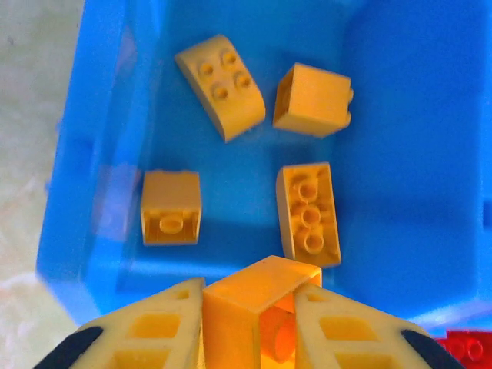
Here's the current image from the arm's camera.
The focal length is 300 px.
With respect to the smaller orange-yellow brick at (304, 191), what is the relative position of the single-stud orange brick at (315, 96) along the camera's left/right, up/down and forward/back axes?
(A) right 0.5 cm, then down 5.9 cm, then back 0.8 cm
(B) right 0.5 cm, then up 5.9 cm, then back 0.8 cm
(B) right 0.5 cm, then up 5.9 cm, then back 0.8 cm
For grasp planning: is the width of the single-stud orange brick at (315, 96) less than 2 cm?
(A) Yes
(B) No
(B) No
